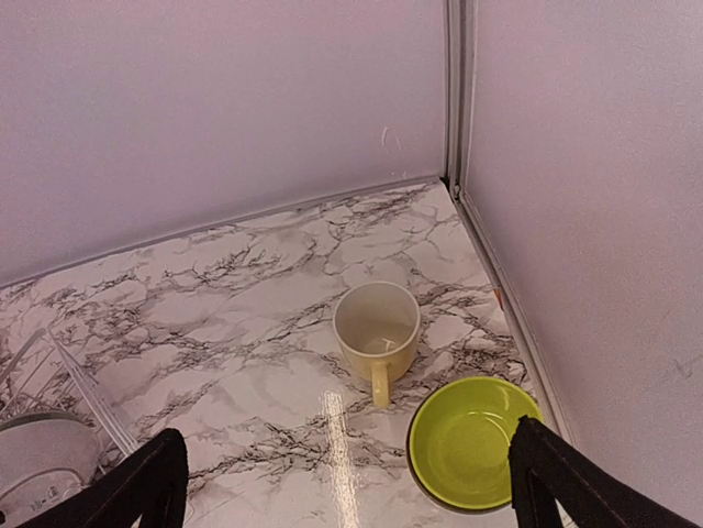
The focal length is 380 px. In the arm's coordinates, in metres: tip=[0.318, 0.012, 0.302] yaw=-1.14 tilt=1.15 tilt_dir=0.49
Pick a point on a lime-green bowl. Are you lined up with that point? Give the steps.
Lime-green bowl: pixel (462, 428)
Spot straight below the gripper: (384, 505)
Gap right in the picture ≈ 0.075 m
Gap up in the picture ≈ 0.059 m
Picture right, in the arm's axes = (cos(yaw), sin(yaw)) = (cos(-1.14), sin(-1.14)) = (0.418, -0.909)
Picture up, in the arm's axes = (-sin(yaw), cos(yaw)) = (0.909, 0.418)
Move = gap right × picture right + gap up × picture up = 0.075 × (0.418, -0.909) + 0.059 × (0.909, 0.418) = (0.085, -0.044) m
Goal = tip + move = (0.318, 0.012) + (0.085, -0.044) = (0.403, -0.032) m
Length of the move = √(0.085² + (-0.044)²) = 0.096 m
Lined up (within 0.02 m)? 0.096 ≥ 0.02, so no
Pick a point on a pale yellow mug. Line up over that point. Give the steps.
Pale yellow mug: pixel (377, 314)
Spot straight below the gripper: (384, 505)
Gap right in the picture ≈ 0.006 m
Gap up in the picture ≈ 0.185 m
Picture right, in the arm's axes = (cos(yaw), sin(yaw)) = (cos(-1.14), sin(-1.14)) = (0.418, -0.909)
Picture up, in the arm's axes = (-sin(yaw), cos(yaw)) = (0.909, 0.418)
Move = gap right × picture right + gap up × picture up = 0.006 × (0.418, -0.909) + 0.185 × (0.909, 0.418) = (0.171, 0.072) m
Goal = tip + move = (0.318, 0.012) + (0.171, 0.072) = (0.489, 0.084) m
Length of the move = √(0.171² + 0.072²) = 0.186 m
Lined up before the move (within 0.02 m)? 0.186 ≥ 0.02, so no
